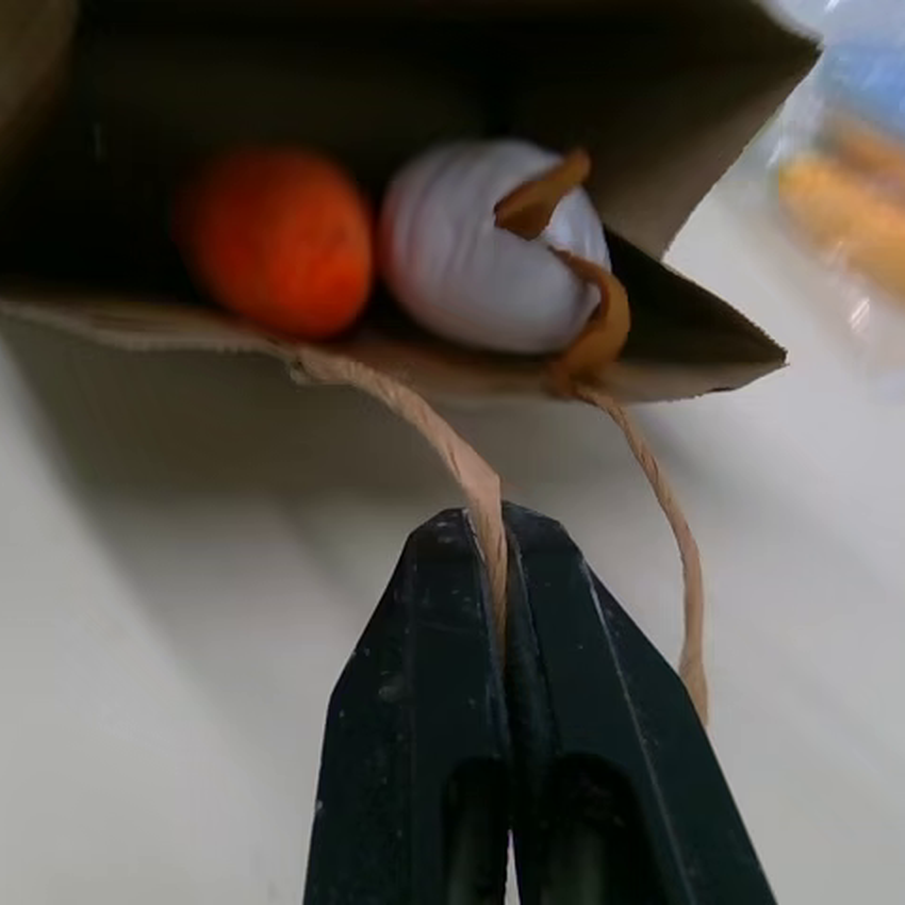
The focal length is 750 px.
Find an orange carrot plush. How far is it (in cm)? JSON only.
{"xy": [272, 225], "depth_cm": 16.4}
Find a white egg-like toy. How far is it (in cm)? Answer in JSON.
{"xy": [481, 287], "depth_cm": 16.8}
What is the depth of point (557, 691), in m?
0.062
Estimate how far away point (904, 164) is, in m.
0.360
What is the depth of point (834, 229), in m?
0.360
